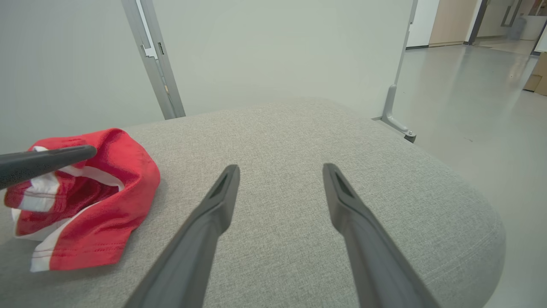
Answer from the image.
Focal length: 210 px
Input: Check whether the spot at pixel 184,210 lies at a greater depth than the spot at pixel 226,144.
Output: No.
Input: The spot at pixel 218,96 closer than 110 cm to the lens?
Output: Yes.
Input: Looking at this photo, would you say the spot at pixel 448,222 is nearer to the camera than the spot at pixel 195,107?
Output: Yes.
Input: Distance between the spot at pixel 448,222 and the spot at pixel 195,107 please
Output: 78.6 cm.
